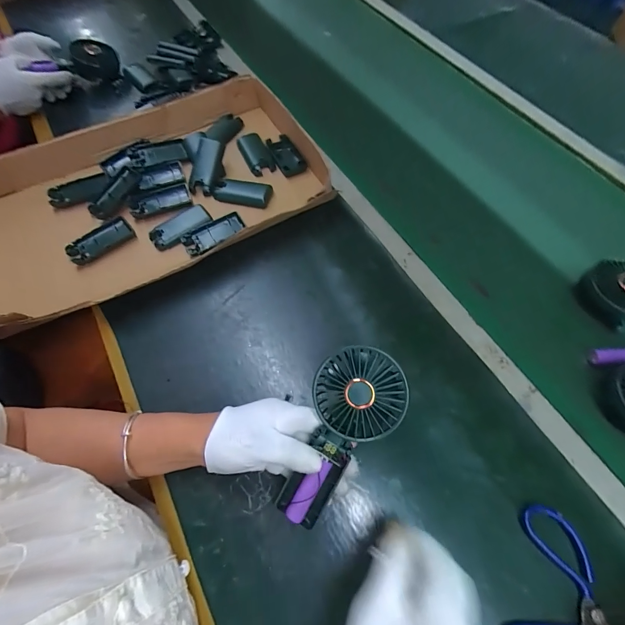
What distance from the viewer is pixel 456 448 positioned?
385 millimetres

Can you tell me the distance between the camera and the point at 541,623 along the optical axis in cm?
31.0

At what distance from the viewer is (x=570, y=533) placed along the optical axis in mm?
332

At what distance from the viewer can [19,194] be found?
22.41 inches

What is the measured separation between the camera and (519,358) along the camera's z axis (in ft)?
1.567

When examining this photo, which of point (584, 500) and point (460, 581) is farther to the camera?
point (584, 500)

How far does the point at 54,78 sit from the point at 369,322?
0.728 meters

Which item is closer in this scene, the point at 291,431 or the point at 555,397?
the point at 291,431

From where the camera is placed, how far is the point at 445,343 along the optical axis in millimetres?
433

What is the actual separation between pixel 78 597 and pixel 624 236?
31.14 inches

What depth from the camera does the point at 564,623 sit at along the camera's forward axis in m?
0.309

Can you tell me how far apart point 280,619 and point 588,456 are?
0.366 meters

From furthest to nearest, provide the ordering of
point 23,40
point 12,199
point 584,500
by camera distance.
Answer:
point 23,40 → point 12,199 → point 584,500

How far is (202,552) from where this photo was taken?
345 mm

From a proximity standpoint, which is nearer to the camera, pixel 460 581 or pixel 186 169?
pixel 460 581

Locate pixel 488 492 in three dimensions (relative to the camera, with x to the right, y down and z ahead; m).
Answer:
(0.186, 0.190, 0.363)

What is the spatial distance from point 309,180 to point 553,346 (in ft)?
1.419

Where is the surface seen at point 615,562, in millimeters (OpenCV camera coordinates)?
(291, 240, 330)

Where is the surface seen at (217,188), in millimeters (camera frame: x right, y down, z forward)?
(-153, -199, 552)

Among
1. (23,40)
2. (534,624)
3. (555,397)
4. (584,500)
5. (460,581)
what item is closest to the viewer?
(460,581)

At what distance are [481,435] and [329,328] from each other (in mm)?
216

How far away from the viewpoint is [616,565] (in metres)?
0.329

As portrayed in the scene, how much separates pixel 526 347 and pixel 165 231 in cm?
54.6
